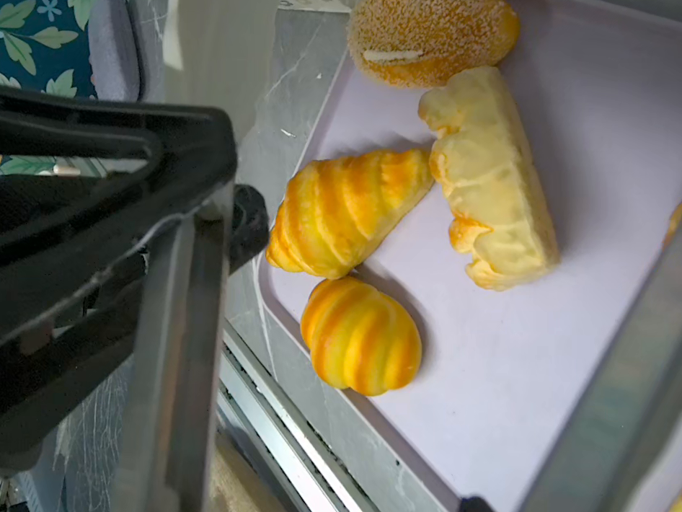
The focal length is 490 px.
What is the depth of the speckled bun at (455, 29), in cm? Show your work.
Actual span ≈ 9.9 cm
Opposite edges: (348, 29), (518, 29)
Span in pixels = 518 − 348 = 170 px
Distance = focal length × actual span ÷ span in pixels = 490 × 9.9 ÷ 170 = 28.5 cm
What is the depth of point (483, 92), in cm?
24.3
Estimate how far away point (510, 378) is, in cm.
28.1
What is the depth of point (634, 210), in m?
0.244
